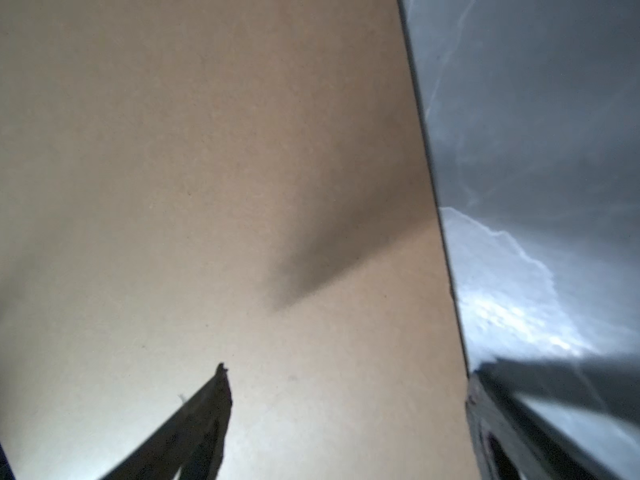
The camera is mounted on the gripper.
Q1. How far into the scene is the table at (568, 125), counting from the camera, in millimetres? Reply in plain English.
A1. It's roughly 51 mm from the lens.

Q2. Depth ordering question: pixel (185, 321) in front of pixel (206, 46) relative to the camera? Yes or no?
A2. No.

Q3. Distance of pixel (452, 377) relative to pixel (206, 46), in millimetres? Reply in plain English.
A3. roughly 156 mm

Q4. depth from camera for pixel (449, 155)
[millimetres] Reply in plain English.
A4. Somewhere near 74 mm.

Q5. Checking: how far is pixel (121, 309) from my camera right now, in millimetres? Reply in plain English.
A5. 153 mm or so.

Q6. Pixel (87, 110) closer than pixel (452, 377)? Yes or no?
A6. No.

